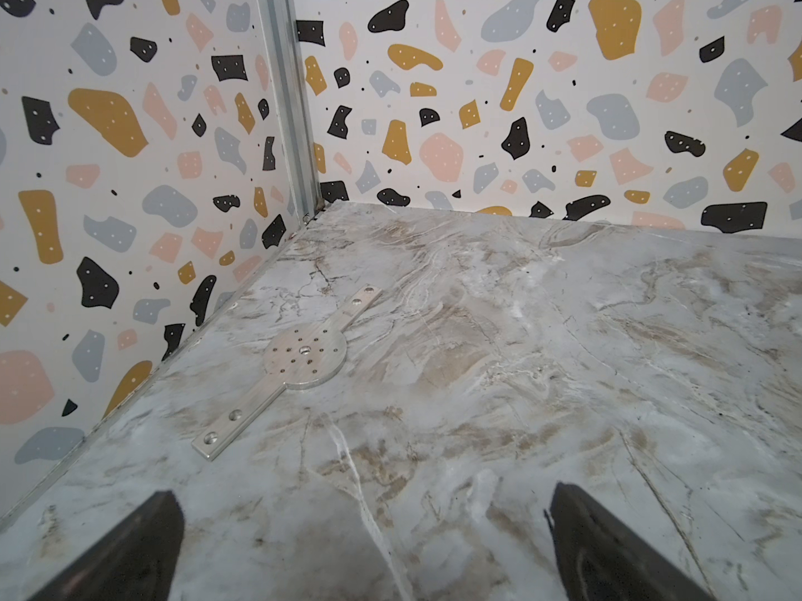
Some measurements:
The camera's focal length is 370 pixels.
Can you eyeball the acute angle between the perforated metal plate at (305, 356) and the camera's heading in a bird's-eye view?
Around 29°.
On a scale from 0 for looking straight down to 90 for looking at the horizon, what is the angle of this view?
Around 54°.
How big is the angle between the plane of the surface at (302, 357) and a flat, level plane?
Around 1°.
